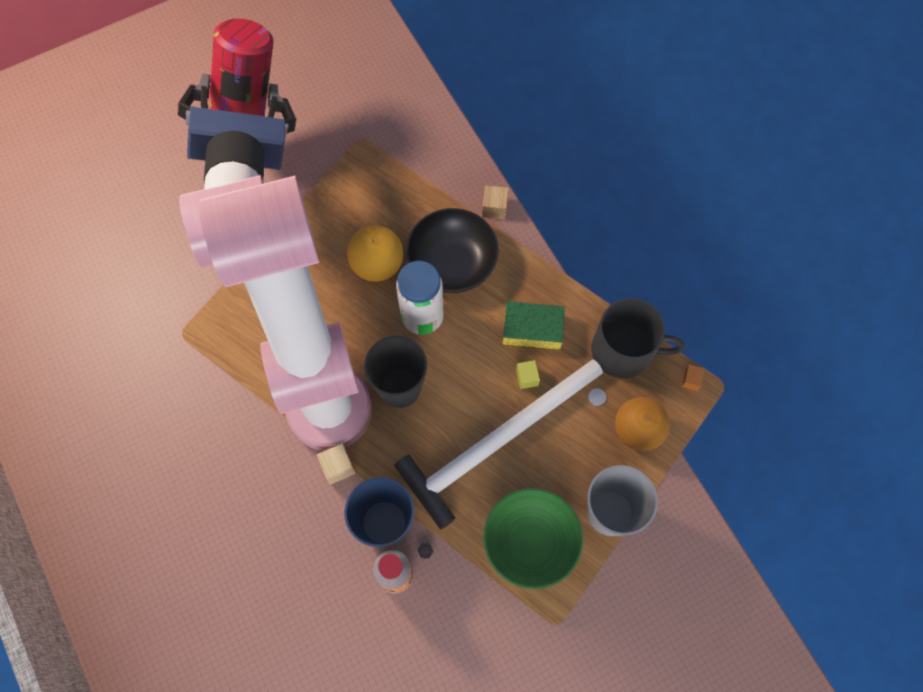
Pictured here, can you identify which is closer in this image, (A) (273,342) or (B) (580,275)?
(A) (273,342)

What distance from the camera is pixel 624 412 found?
1283mm

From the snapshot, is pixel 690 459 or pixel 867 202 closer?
pixel 690 459

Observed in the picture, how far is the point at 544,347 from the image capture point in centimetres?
136.9

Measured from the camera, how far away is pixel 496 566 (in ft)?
4.031

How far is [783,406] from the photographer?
2.180 meters

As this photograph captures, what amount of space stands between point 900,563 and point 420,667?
4.339 feet

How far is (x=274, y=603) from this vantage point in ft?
4.108

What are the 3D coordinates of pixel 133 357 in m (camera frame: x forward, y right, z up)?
(1.368, -0.482, -0.017)

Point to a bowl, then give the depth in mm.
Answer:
(533,538), 1277 mm

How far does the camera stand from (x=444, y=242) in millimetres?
1426

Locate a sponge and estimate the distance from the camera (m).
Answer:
[534, 324], 1.349 m

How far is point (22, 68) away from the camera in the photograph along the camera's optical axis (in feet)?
5.042

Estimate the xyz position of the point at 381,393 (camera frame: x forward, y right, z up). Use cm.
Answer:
(124.6, -10.7, -6.3)

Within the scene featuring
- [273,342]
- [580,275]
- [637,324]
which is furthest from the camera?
[580,275]

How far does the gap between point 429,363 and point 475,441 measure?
0.134 metres

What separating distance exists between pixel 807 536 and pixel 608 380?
0.985m

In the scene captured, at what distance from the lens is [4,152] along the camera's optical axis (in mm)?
1483

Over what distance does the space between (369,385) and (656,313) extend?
16.66 inches
